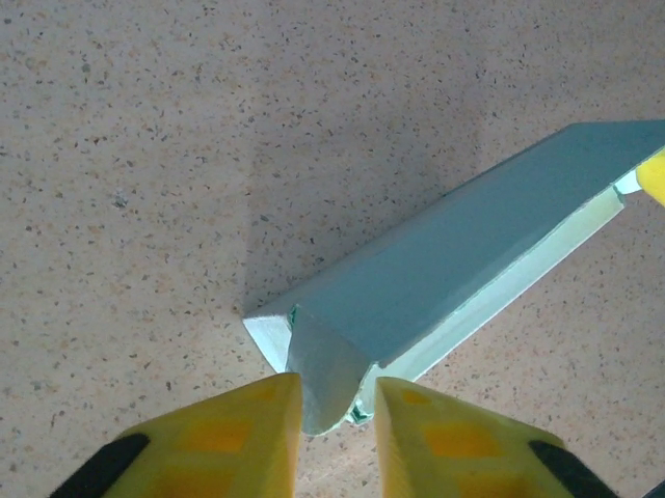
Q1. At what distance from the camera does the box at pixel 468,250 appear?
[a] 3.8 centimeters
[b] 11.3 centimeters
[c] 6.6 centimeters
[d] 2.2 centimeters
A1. [b]

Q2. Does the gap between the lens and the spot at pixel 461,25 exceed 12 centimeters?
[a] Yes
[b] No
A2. [a]

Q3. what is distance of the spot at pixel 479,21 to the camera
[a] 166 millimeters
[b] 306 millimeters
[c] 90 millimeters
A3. [b]

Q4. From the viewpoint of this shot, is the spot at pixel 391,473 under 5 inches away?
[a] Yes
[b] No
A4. [a]

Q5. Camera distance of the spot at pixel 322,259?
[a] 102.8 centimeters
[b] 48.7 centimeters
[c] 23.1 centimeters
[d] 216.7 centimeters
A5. [c]

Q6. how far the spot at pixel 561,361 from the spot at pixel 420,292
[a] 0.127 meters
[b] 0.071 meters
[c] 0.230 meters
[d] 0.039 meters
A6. [c]

